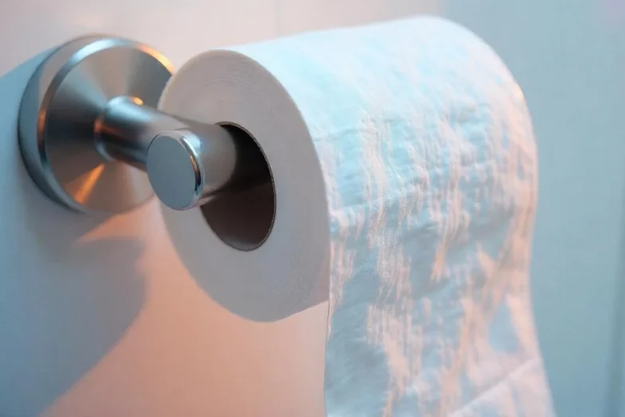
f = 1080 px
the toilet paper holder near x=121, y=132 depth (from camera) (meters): 0.411
